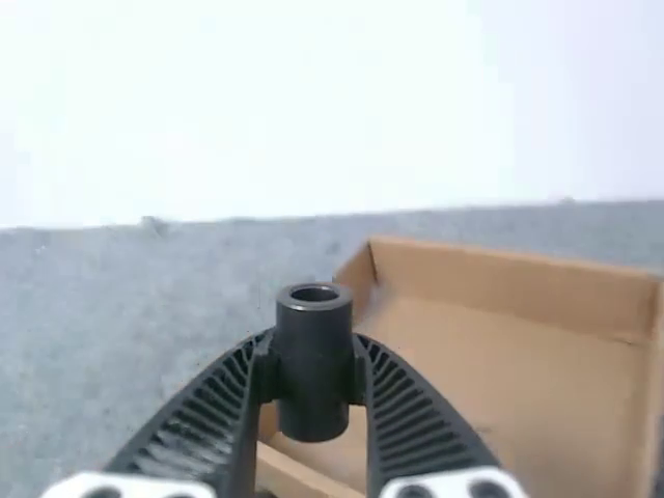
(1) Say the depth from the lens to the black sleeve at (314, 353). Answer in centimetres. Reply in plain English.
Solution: Around 11.2 cm.
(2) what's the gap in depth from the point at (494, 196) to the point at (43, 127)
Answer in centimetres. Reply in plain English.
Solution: by 11.6 cm
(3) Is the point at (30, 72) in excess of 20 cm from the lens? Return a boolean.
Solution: true
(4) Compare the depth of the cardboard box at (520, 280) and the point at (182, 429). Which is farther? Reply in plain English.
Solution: That's the cardboard box at (520, 280).
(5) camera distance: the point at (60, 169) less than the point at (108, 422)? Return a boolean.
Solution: false
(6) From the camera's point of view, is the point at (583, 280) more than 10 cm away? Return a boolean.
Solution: true
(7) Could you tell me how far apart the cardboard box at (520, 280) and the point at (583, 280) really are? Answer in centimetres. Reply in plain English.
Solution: Roughly 3.3 cm.
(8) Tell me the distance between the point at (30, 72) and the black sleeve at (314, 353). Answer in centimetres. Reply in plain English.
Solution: The distance is about 53.0 cm.
